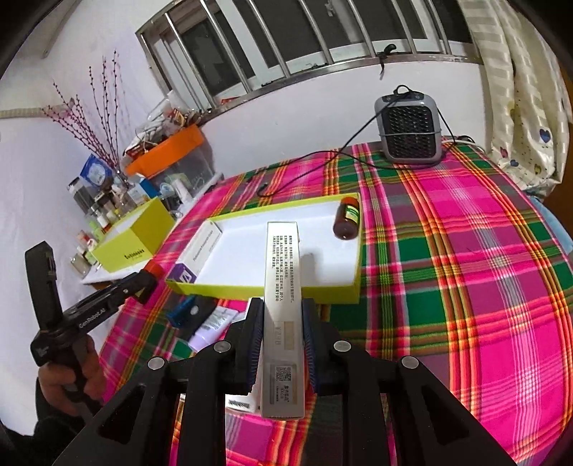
Q: Ranking point (301, 331) and point (429, 302) by distance from the camera, which comes out farther?
A: Point (429, 302)
Q: How far away does point (190, 227) sit from the point where this was shot? I need it in inches.
A: 19.6 inches
Q: Point (124, 191) — depth? I need it in inches.
A: 30.0 inches
Q: Are the camera and point (110, 209) separated by more than 65 inches? Write 1 for yes and 0 for no.
A: 0
Q: Tell me how far into the scene point (155, 355) sits, measured from the camera. I need it in inches.
A: 9.8 inches
Q: I need the actual distance from point (103, 271) to point (301, 331), not the on-screen one. I need it in inches.
A: 32.7 inches
